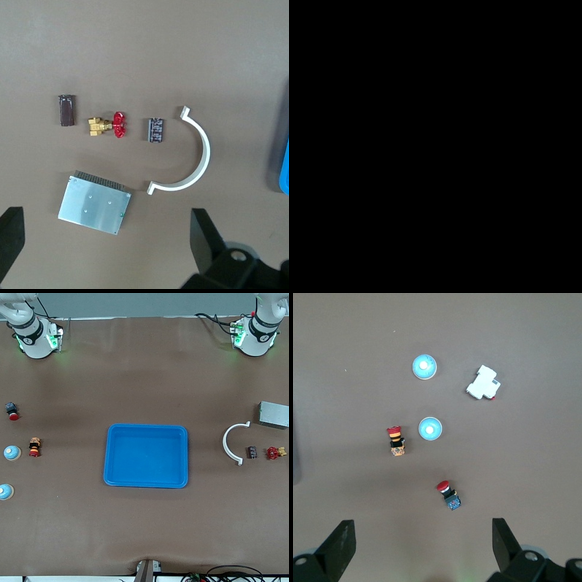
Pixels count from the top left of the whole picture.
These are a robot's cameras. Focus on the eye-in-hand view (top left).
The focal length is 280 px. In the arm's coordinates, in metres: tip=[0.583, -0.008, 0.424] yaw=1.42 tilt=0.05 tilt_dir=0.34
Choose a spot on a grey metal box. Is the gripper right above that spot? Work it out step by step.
Grey metal box: at (94, 201)
Going straight down, the gripper lands at: (115, 124)
Gap right in the image ≈ -0.047 m
Gap up in the image ≈ -0.162 m
Image right, in the arm's axes = (cos(yaw), sin(yaw)) = (cos(1.42), sin(1.42)) = (0.150, 0.989)
Image up, in the arm's axes = (-sin(yaw), cos(yaw)) = (-0.989, 0.150)
Move = gap right × image right + gap up × image up = -0.047 × (0.150, 0.989) + (-0.162) × (-0.989, 0.150) = (0.153, -0.071) m
Goal = tip + move = (0.583, -0.008) + (0.153, -0.071) = (0.736, -0.079) m
Length of the move = √(0.153² + (-0.071)²) = 0.169 m
Lined up (within 0.02 m)? 0.169 ≥ 0.02, so no
